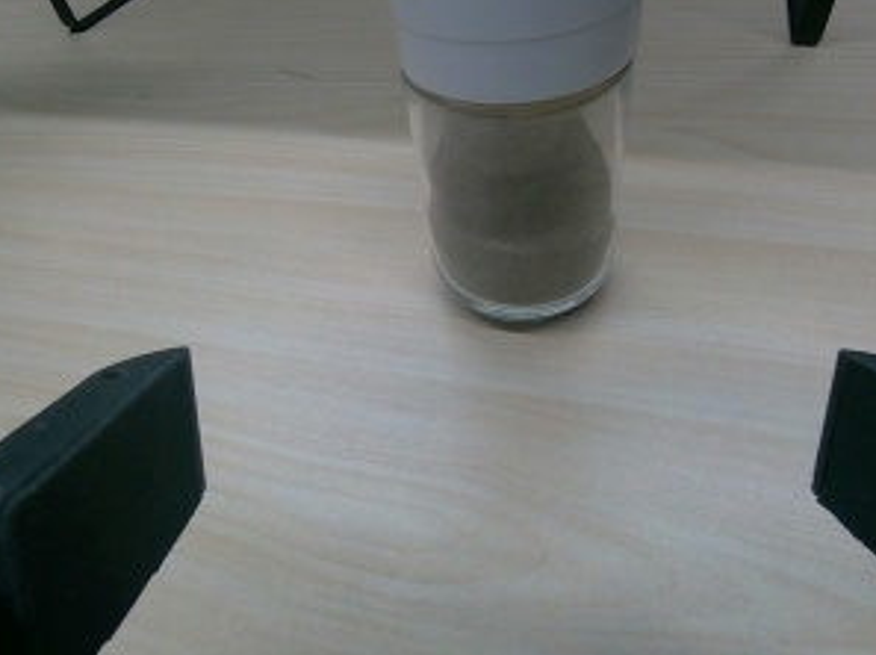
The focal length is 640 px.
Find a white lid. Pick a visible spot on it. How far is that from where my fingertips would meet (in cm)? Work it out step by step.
Where the fingertips would meet: at (498, 361), depth ≈ 11.2 cm
White lid: at (514, 36), depth ≈ 13.3 cm
Ahead = object depth - fingertip depth = 13.3 - 11.2 = 2.1 cm
Right of the fingertips ≈ 0.5 cm
Down from the fingertips ≈ -6.6 cm
Total distance = √(ahead² + right² + down²) = √(2.1² + 0.5² + (-6.6)²) = 6.9 cm
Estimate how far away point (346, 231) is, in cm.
24.9
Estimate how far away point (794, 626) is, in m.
0.137
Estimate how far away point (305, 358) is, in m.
0.205
